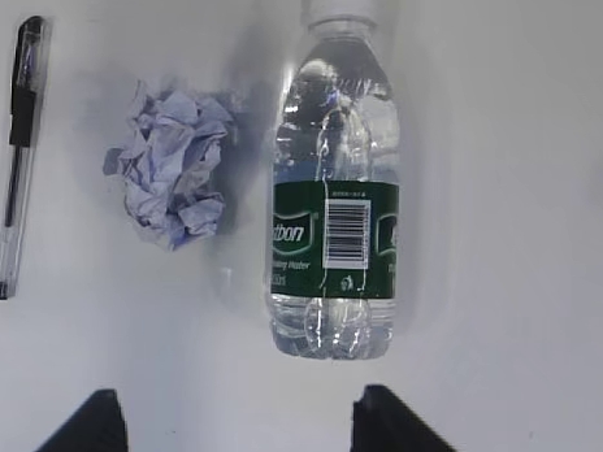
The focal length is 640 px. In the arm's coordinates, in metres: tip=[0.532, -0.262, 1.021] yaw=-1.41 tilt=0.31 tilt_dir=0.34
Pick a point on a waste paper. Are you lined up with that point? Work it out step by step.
Waste paper: at (170, 164)
Where the gripper would land: (249, 266)
Error right in the image ≈ -0.034 m
Error up in the image ≈ 0.052 m
Image right, in the arm's axes = (cos(yaw), sin(yaw)) = (cos(-1.41), sin(-1.41)) = (0.160, -0.987)
Image up, in the arm's axes = (-sin(yaw), cos(yaw)) = (0.987, 0.160)
Move = error right × image right + error up × image up = -0.034 × (0.160, -0.987) + 0.052 × (0.987, 0.160) = (0.046, 0.042) m
Goal = tip + move = (0.532, -0.262) + (0.046, 0.042) = (0.578, -0.220) m
Distance to move = √(0.046² + 0.042²) = 0.062 m
Lined up (within 0.02 m)? 0.062 ≥ 0.02, so no
